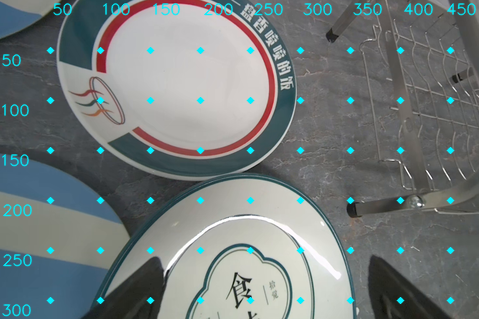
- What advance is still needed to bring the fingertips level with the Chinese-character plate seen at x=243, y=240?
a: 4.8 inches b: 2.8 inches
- b
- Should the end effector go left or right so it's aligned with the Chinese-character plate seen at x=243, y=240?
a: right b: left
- b
